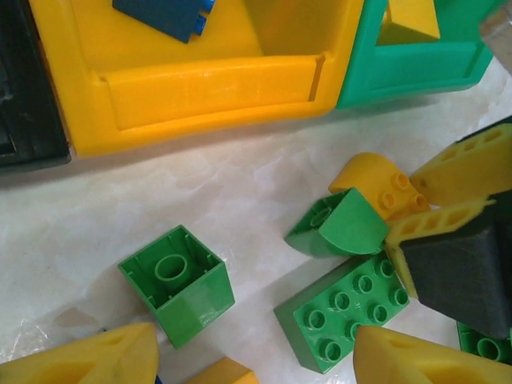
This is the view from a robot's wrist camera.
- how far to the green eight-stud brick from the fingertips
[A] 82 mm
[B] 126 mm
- [A] 82 mm
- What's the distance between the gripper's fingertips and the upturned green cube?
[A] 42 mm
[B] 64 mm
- [A] 42 mm
